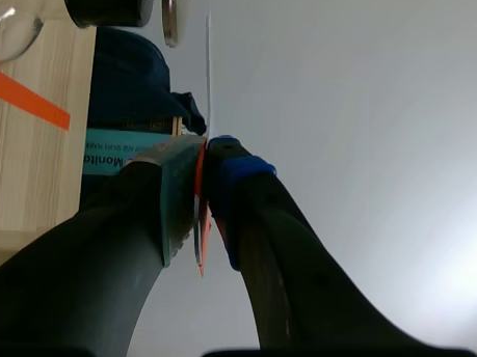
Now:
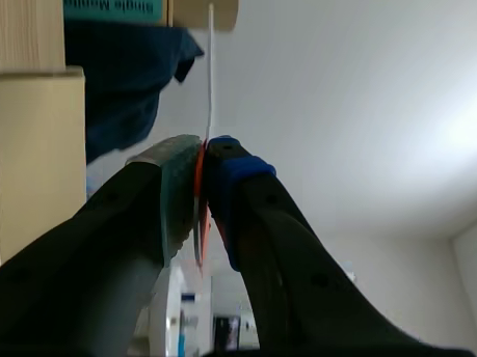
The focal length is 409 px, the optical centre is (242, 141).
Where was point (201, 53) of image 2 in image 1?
hidden
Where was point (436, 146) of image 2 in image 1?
[443, 291]
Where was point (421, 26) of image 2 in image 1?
[409, 172]
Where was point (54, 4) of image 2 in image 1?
[76, 164]
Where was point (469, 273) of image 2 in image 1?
out of view
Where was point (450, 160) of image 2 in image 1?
[460, 306]
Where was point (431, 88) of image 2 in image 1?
[428, 231]
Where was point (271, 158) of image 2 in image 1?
hidden
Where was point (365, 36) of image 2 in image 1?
[357, 183]
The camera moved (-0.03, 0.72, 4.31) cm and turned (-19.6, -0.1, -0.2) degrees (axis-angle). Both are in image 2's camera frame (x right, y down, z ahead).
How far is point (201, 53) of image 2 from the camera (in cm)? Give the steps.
Match in image 1: hidden, so can't triangulate
Depth ≈ 72.8 cm
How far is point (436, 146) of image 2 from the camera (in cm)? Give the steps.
Match in image 1: (443, 291)
Lens distortion: small
Without the rotation = (443, 291) rotated by (19.6, 0.1, 0.2) degrees = (431, 146)
Parallax in x = 431 − 436 = -5 px, too small to triangulate
Depth ≈ 165.8 cm
